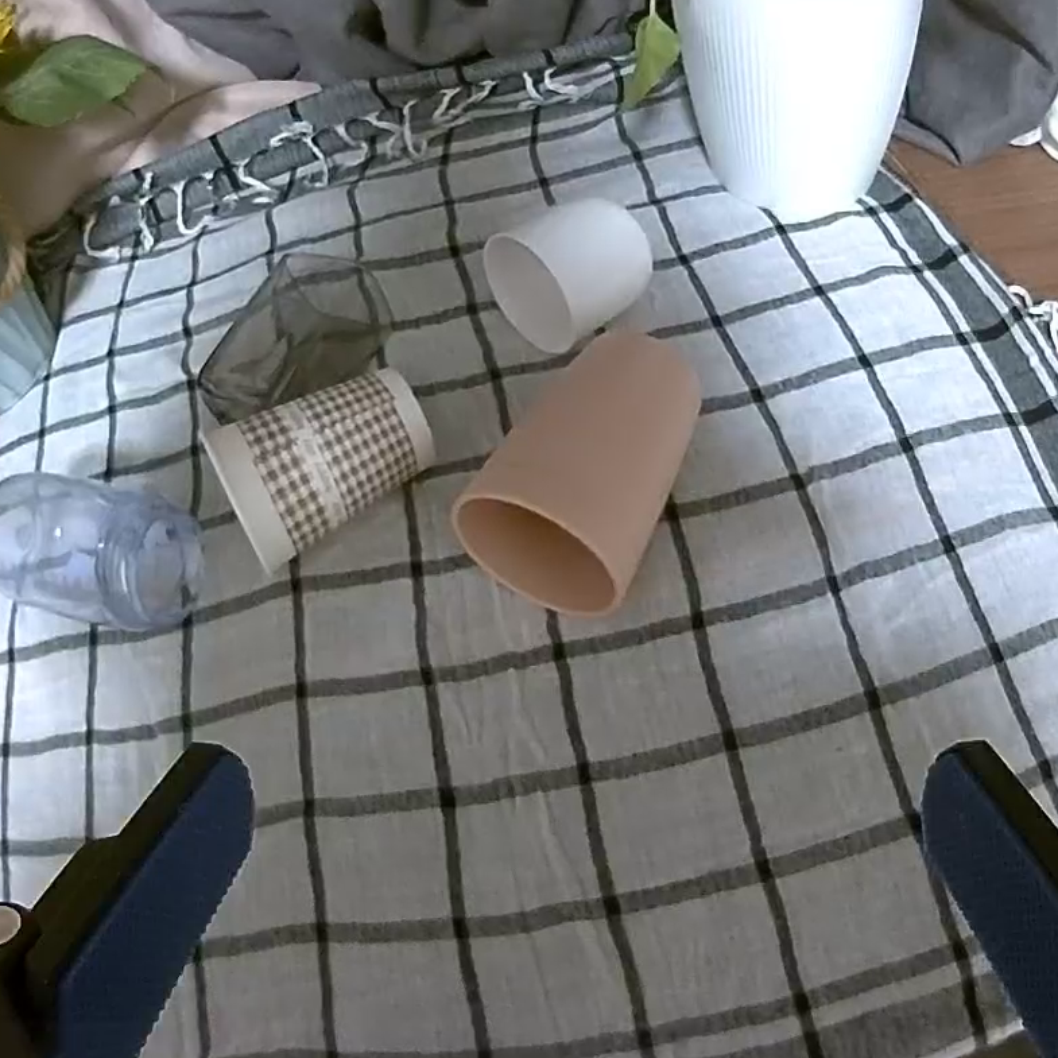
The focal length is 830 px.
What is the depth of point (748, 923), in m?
0.276
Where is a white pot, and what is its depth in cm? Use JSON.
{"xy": [793, 76], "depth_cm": 37.7}
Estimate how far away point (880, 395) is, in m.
0.390
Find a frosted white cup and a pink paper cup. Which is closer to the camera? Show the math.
Frosted white cup: pixel (576, 264), depth ≈ 38.3 cm
Pink paper cup: pixel (561, 507), depth ≈ 29.8 cm
Comparison: 29.8 < 38.3
Closer: pink paper cup
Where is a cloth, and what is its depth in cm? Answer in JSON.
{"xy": [576, 891], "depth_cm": 29.1}
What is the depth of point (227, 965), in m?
0.286
